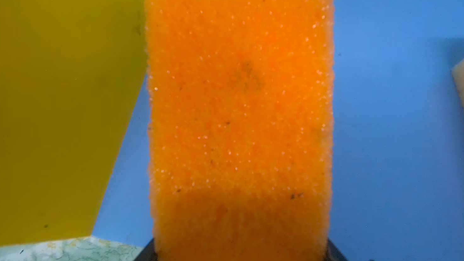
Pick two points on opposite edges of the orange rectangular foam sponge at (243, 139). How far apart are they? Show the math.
Physical span ≈ 6.3 cm
Opposite edges: (149, 139), (332, 139)
Span in the image = 332 - 149 = 183 px
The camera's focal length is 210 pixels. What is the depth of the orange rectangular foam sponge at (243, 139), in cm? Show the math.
Distance = focal length * physical span / span in the image = 210 * 6.3 / 183 = 7.2 cm
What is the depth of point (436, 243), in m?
0.101
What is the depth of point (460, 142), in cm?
11.6
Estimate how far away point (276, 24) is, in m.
0.068
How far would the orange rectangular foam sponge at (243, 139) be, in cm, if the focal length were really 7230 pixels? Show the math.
Distance = focal length * physical span / span in the image = 7230 * 6.3 / 183 = 248.9 cm
